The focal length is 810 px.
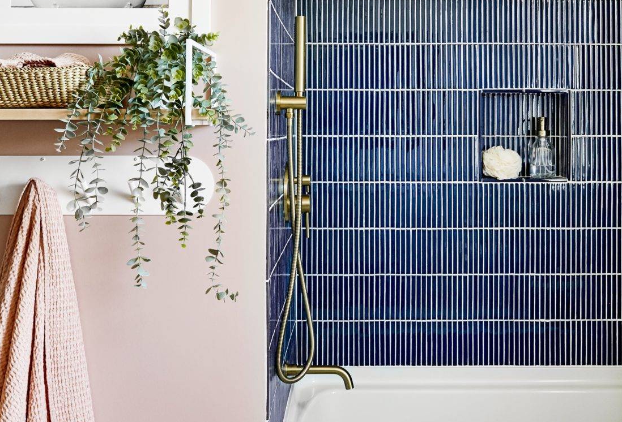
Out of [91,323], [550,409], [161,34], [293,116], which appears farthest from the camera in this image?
[550,409]

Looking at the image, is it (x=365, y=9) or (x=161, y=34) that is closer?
(x=161, y=34)

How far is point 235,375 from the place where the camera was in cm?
161

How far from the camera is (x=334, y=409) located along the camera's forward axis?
7.81 feet

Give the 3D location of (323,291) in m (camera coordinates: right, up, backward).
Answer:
(0.04, -0.24, -2.53)

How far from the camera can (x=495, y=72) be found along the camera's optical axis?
7.87ft

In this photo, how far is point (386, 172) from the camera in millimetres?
2465

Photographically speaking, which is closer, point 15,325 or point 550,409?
point 15,325

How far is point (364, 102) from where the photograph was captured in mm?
2447

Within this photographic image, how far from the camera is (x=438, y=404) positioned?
2409 mm

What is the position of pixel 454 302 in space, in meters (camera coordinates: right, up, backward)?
(0.44, -0.28, -2.49)

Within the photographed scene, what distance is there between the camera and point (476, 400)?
2397 mm

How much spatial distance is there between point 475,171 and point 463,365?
595mm

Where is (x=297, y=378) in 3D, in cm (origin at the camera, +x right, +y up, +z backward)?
(-2, -36, -181)

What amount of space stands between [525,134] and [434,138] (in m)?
0.28

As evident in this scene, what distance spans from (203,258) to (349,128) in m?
0.98

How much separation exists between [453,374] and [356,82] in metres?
0.93

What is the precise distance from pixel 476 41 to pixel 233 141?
3.64 ft

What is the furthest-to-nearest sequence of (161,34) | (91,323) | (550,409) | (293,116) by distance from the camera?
(550,409) → (293,116) → (91,323) → (161,34)

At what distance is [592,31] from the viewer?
2.36 meters

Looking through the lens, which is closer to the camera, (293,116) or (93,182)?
(93,182)

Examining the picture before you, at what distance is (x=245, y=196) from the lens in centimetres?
158

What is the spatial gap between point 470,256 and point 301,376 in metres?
0.85
